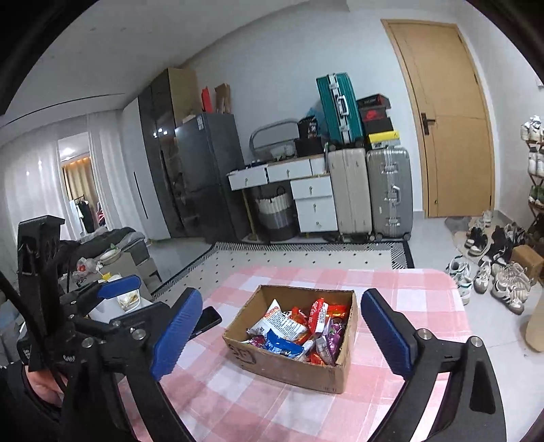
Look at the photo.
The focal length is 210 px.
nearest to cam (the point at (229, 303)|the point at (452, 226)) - the point at (229, 303)
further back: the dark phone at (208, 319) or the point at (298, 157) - the point at (298, 157)
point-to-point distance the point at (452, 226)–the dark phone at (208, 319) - 2.07 meters
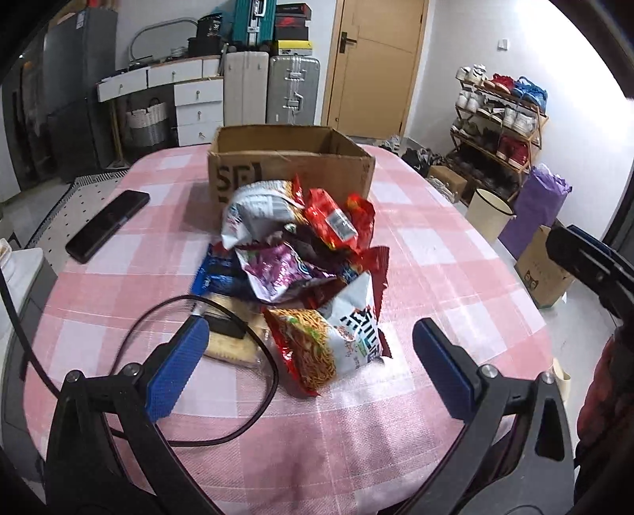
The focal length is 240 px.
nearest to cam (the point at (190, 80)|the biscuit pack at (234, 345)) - the biscuit pack at (234, 345)
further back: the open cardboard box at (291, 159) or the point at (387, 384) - the open cardboard box at (291, 159)
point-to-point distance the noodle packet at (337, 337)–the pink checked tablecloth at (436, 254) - 0.24 meters
